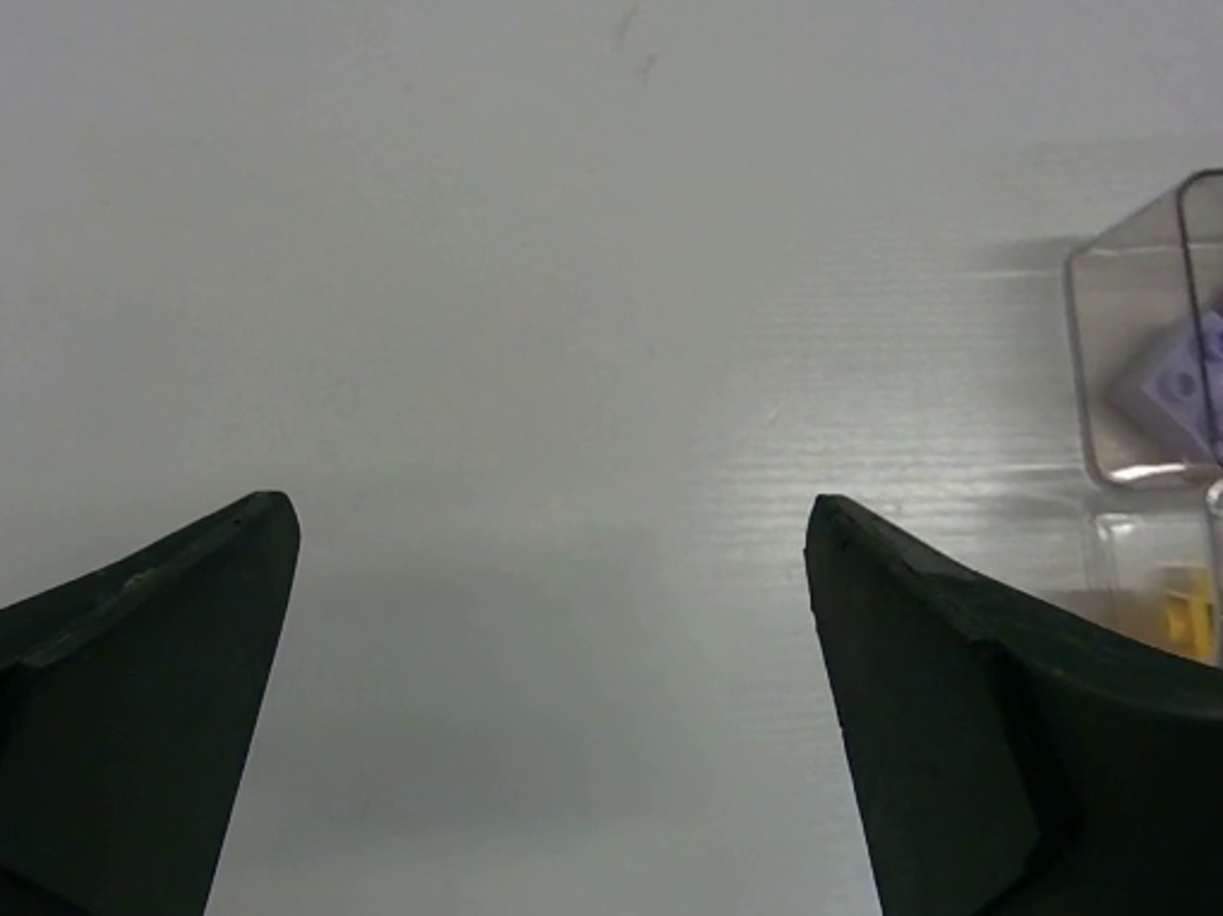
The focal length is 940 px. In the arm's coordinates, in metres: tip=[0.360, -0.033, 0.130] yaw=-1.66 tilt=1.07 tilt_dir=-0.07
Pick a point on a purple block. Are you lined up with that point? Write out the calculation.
Purple block: at (1159, 396)
Where the gripper would land if lowered vertically: (579, 546)
Offset right in the picture ≈ 0.165 m
Offset up in the picture ≈ 0.040 m
Picture right, in the arm's axes = (cos(yaw), sin(yaw)) = (cos(-1.66), sin(-1.66)) = (-0.089, -0.996)
Picture up, in the arm's axes = (-sin(yaw), cos(yaw)) = (0.996, -0.089)
Move = offset right × picture right + offset up × picture up = 0.165 × (-0.089, -0.996) + 0.040 × (0.996, -0.089) = (0.025, -0.168) m
Goal = tip + move = (0.360, -0.033) + (0.025, -0.168) = (0.385, -0.201) m
Distance to move = √(0.025² + (-0.168)²) = 0.170 m
Lined up (within 0.02 m)? 0.170 ≥ 0.02, so no
